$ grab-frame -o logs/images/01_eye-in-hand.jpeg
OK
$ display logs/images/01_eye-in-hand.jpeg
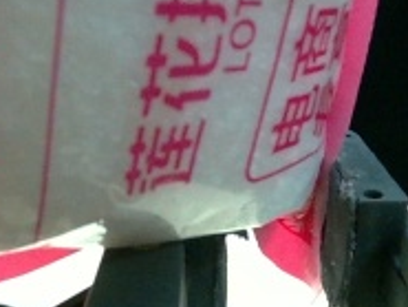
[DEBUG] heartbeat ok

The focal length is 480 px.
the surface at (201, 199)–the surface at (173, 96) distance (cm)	1.8
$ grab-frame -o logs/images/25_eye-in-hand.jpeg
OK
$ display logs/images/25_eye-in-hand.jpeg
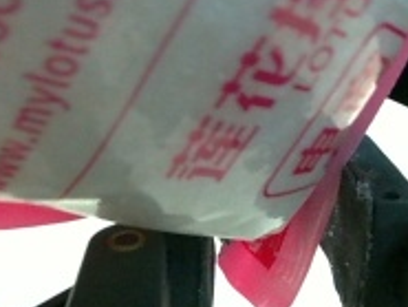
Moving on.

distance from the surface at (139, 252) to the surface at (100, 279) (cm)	0.7
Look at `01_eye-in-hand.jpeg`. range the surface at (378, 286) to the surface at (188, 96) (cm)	4.6
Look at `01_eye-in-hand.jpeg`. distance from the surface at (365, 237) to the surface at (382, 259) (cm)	0.6
